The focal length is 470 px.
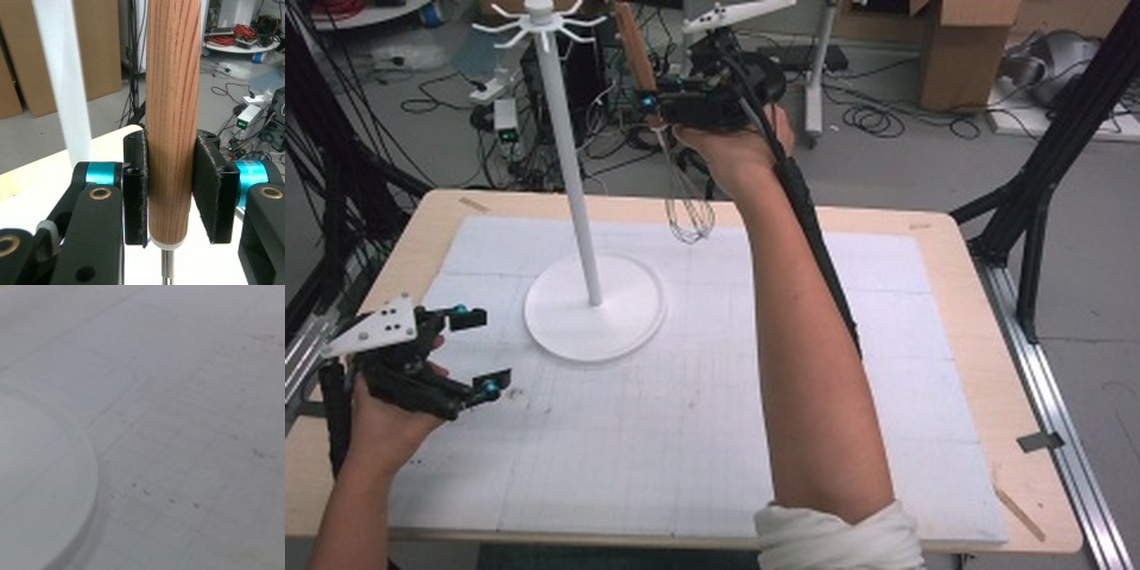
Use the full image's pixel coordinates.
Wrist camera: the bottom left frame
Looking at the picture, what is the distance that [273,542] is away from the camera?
0.276 metres

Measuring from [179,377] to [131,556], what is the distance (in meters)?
0.208

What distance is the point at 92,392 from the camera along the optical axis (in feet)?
1.255

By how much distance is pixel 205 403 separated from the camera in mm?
392

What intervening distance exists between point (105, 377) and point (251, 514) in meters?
0.176

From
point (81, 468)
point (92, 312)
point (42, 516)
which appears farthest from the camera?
point (92, 312)

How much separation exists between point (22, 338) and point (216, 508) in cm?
26.2

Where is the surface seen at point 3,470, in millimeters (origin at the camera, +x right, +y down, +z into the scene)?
(-83, 26, 275)

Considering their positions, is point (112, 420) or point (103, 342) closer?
point (112, 420)

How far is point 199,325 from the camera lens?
526 mm

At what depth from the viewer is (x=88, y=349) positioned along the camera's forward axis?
0.448m

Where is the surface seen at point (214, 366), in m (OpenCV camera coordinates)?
(0.064, -0.056, 0.447)

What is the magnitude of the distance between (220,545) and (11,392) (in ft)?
0.596

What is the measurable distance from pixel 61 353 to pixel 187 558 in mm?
245

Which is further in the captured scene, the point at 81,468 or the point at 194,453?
the point at 194,453

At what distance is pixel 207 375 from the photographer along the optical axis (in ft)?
1.418

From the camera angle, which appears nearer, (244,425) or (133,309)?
(244,425)

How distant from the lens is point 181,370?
432mm

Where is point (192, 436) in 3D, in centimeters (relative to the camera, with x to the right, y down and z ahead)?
(3.5, 0.6, 35.1)

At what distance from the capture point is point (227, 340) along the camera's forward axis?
0.501 metres

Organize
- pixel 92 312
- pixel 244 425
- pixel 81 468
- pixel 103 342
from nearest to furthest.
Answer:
pixel 81 468
pixel 244 425
pixel 103 342
pixel 92 312

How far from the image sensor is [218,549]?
26.6 centimetres

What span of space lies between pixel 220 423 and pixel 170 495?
96 mm
